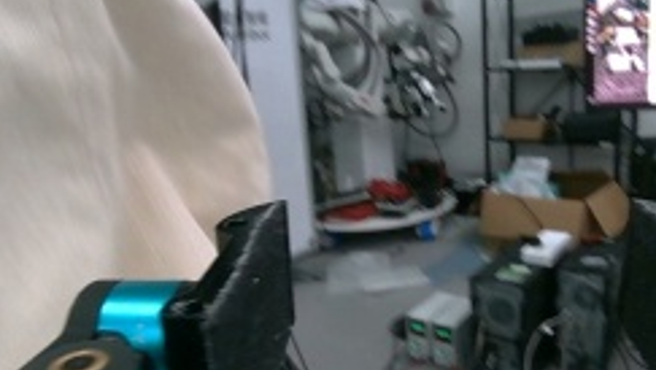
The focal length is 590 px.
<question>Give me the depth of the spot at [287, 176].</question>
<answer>Close to 2.64 metres.</answer>
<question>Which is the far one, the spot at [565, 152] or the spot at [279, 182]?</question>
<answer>Farther: the spot at [565, 152]</answer>
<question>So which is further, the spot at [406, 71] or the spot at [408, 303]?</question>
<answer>It would be the spot at [406, 71].</answer>
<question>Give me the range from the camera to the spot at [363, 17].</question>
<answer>Maybe 3.10 metres.</answer>
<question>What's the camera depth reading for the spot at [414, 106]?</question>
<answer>Maybe 3.11 metres.</answer>
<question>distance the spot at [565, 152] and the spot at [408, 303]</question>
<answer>Approximately 1.36 metres.</answer>
